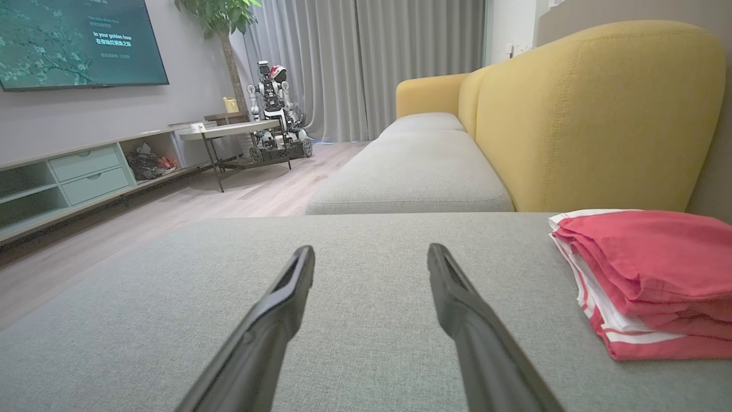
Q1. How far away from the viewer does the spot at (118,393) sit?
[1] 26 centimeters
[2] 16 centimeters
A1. 1

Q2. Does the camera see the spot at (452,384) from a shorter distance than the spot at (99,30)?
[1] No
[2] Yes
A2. 2

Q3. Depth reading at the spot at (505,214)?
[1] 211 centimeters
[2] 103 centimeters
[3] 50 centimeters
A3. 3

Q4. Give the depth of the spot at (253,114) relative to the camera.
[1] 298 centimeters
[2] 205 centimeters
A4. 1

